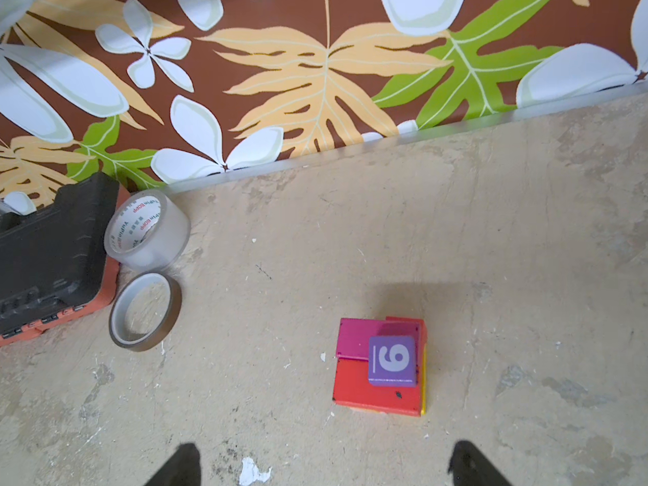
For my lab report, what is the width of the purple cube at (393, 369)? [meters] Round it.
0.03 metres
